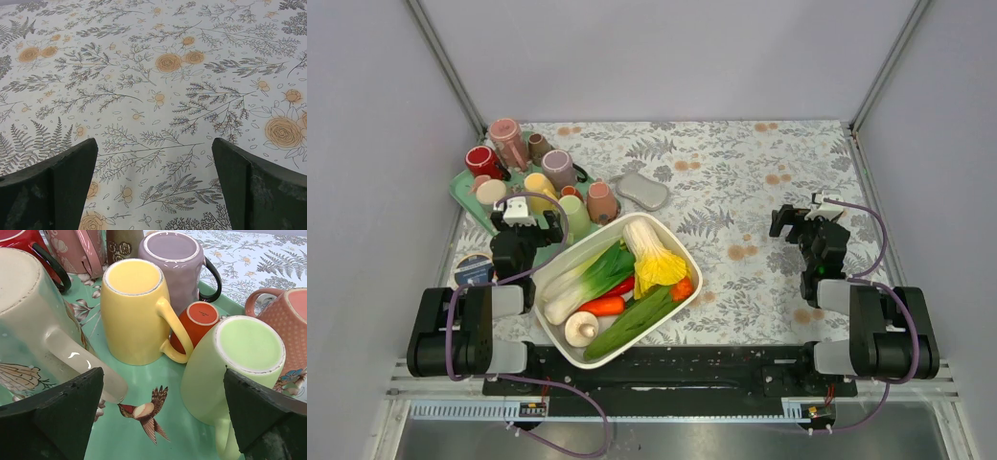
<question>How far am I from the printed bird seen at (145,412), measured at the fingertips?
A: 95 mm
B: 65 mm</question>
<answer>A</answer>
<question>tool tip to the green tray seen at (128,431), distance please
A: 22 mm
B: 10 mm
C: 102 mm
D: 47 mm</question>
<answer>C</answer>
